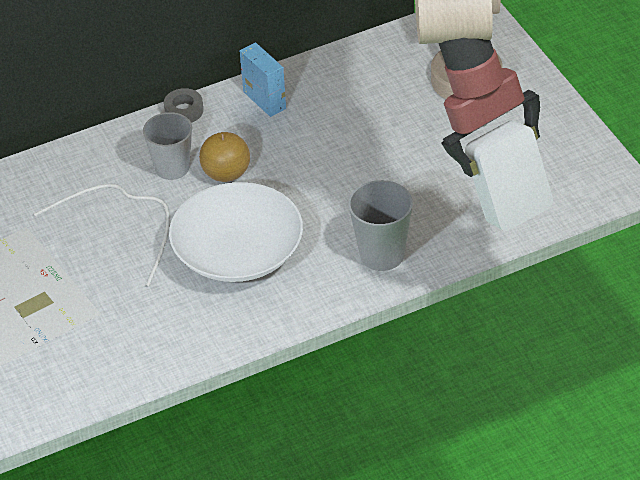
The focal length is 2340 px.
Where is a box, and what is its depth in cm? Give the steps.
Location: (263, 79)
Endpoints: (260, 47), (266, 113)
Size in pixels = √((266 − 260)² + (113 − 47)²) = 66 px
True size ≈ 10.1 cm
Depth = focal length × true size / size in pixels = 2340 × 10.1 / 66 = 358.1 cm
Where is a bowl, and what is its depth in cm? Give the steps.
Location: (236, 231)
Endpoints: (169, 232), (301, 232)
Size in pixels = 301 − 169 = 132 px
True size ≈ 18.4 cm
Depth = focal length × true size / size in pixels = 2340 × 18.4 / 132 = 326.2 cm
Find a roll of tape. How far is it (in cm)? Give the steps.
Location: (185, 99)
Endpoints: (166, 96), (203, 110)
Size in pixels = √((203 − 166)² + (110 − 96)²) = 40 px
True size ≈ 6.2 cm
Depth = focal length × true size / size in pixels = 2340 × 6.2 / 40 = 362.7 cm
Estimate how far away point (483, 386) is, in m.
3.981
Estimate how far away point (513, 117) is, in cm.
345.2
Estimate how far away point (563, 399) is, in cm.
395.4
